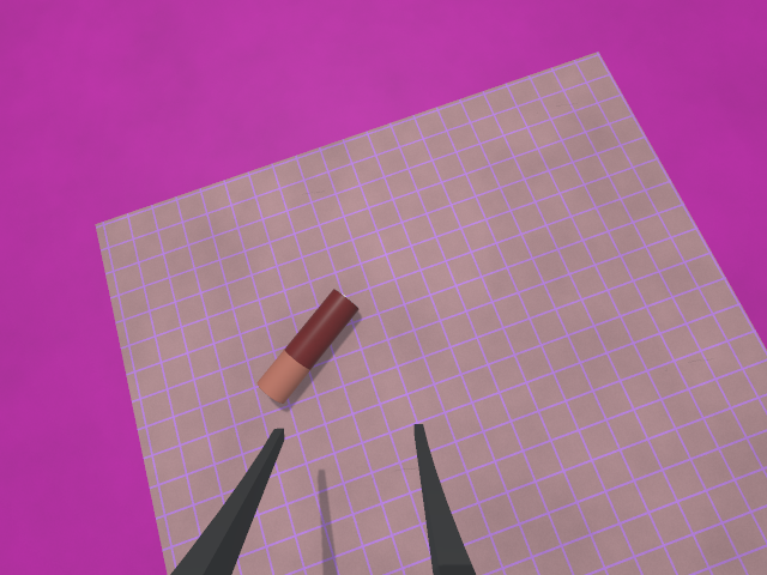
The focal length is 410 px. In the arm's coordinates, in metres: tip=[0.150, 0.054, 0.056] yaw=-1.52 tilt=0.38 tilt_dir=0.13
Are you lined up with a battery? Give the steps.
Battery: at (307, 346)
Where the gripper would land: (363, 416)
Error right in the picture ≈ -0.027 m
Error up in the picture ≈ 0.038 m
Picture right, in the arm's axes = (cos(yaw), sin(yaw)) = (cos(-1.52), sin(-1.52)) = (0.051, -0.999)
Picture up, in the arm's axes = (-sin(yaw), cos(yaw)) = (0.999, 0.051)
Move = error right * picture right + error up * picture up = -0.027 * (0.051, -0.999) + 0.038 * (0.999, 0.051) = (0.037, 0.029) m
Target = tip + move = (0.150, 0.054) + (0.037, 0.029) = (0.187, 0.083) m
Length of the move = sqrt(0.037^2 + 0.029^2) = 0.047 m
Lined up (within 0.02 m)? 0.047 >= 0.02, so no
